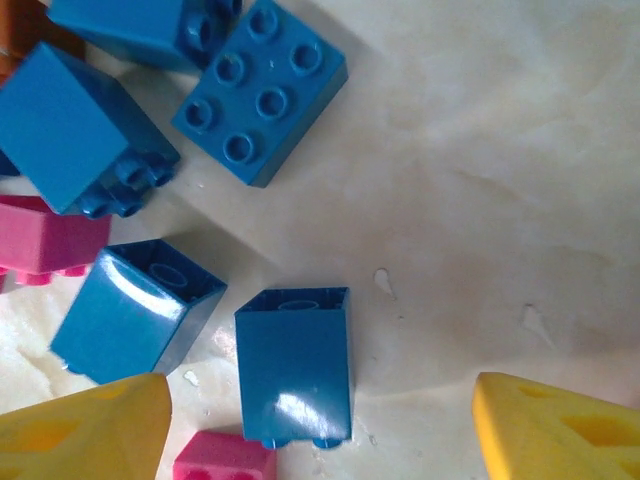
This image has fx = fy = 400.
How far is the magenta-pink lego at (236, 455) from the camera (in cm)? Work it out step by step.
Actual size ~ 3.4 cm
Opposite edges: (178, 455), (275, 455)
Size in pixels = 275 - 178 = 97 px
Distance from the camera = focal length * actual size / size in pixels = 400 * 3.4 / 97 = 14.0 cm
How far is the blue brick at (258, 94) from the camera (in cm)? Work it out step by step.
Actual size ~ 4.7 cm
Opposite edges: (212, 156), (309, 29)
Size in pixels = sqrt((309 - 212)**2 + (156 - 29)**2) = 160 px
Distance from the camera = focal length * actual size / size in pixels = 400 * 4.7 / 160 = 11.8 cm
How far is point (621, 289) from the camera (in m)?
0.13
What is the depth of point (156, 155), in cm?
12.5
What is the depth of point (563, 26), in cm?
12.2
